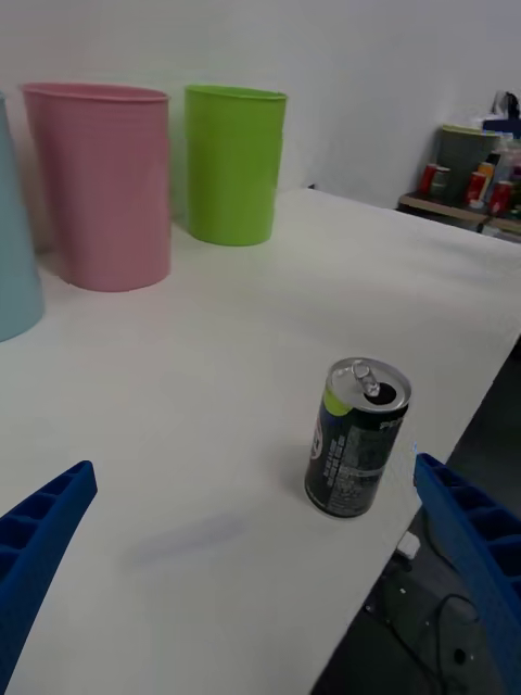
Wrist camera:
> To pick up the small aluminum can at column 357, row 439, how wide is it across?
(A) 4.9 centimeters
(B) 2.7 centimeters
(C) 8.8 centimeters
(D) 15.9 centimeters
A
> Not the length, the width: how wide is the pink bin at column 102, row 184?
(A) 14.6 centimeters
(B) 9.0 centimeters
A
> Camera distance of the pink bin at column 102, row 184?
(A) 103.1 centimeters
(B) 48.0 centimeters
B
